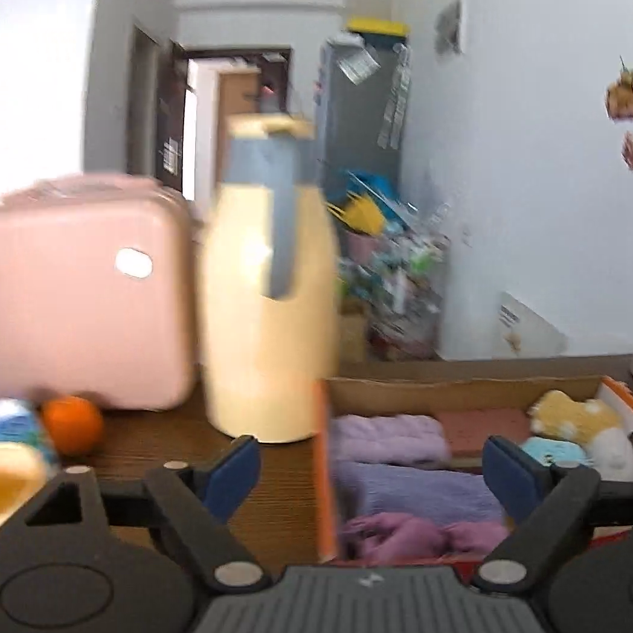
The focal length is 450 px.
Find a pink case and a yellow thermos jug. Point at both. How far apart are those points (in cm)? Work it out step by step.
Pink case: at (68, 302), depth ≈ 37.8 cm
Yellow thermos jug: at (267, 313), depth ≈ 38.8 cm
Difference across the image ≈ 21.4 cm
Depth difference = 38.8 - 37.8 = 1.0 cm
Total distance = sqrt(difference across the image^2 + depth difference^2) = sqrt(21.4^2 + 1.0^2) = 21.4 cm
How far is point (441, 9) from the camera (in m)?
2.04
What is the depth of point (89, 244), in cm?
36.5
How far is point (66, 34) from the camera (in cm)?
170.8
